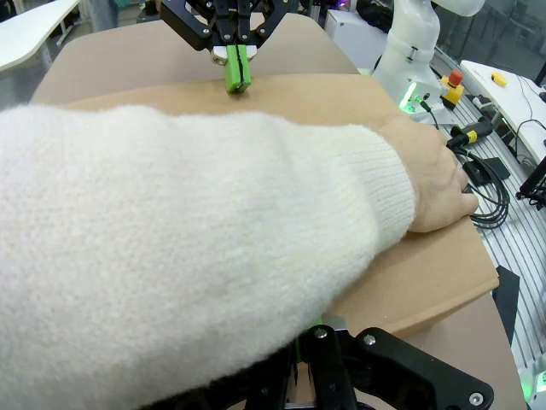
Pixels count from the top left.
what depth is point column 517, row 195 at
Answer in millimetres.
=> 483 millimetres.
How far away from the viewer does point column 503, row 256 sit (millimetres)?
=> 483 millimetres.
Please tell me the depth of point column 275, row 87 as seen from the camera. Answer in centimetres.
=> 26.9 centimetres.
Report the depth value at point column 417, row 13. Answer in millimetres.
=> 501 millimetres.
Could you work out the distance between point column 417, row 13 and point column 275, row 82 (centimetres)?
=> 47.3 centimetres.
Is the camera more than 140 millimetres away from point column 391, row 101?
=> Yes.
